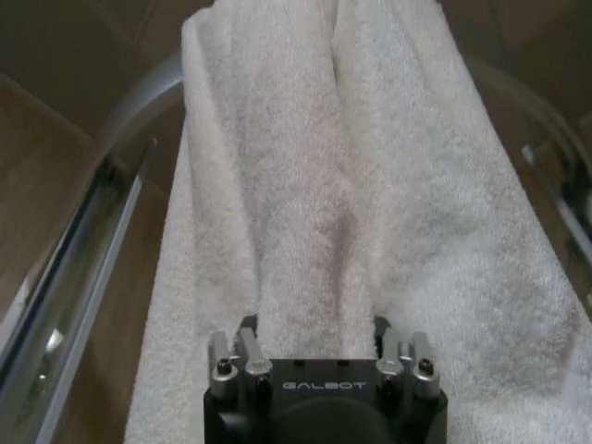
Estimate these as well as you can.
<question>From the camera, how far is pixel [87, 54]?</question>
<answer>30.0 in</answer>
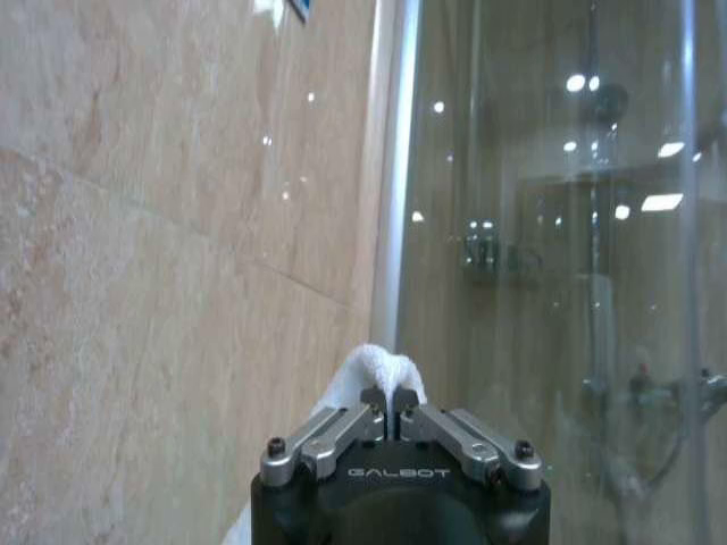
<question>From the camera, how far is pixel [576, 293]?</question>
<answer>19.3 in</answer>
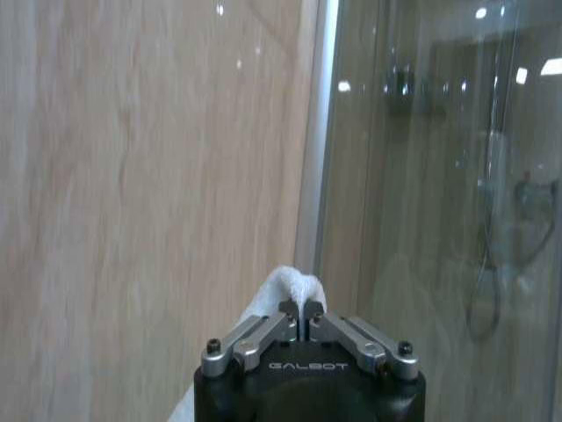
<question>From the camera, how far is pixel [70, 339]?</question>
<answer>8.6 in</answer>
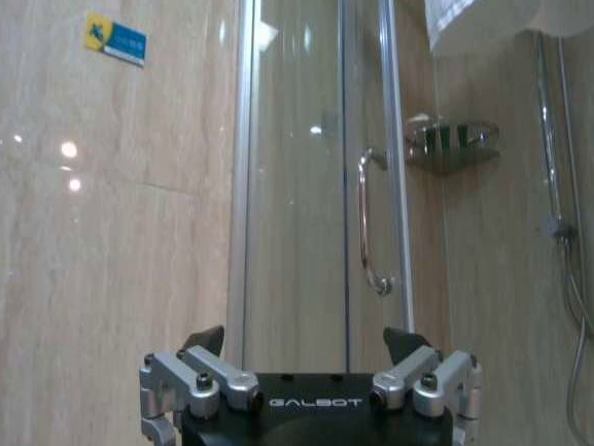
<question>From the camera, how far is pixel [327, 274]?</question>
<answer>21.4 in</answer>
